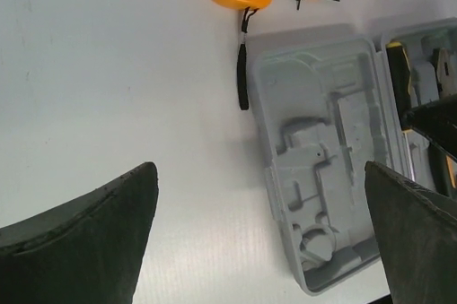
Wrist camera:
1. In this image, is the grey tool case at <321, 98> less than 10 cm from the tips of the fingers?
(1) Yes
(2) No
2
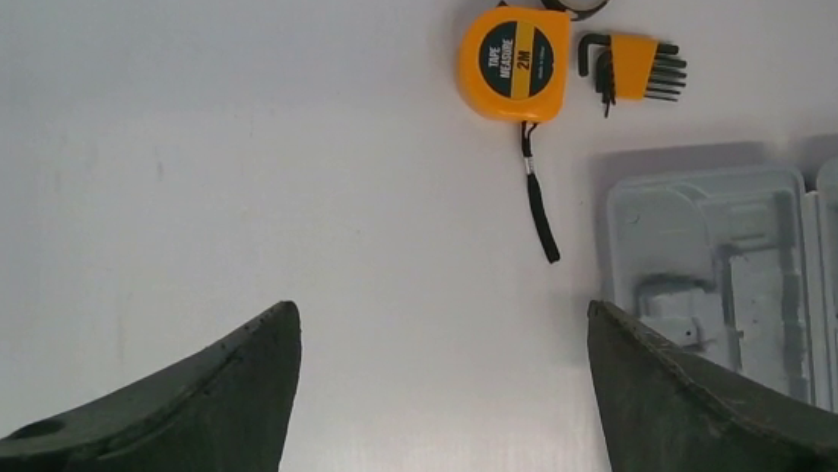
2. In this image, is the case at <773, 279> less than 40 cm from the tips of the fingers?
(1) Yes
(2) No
1
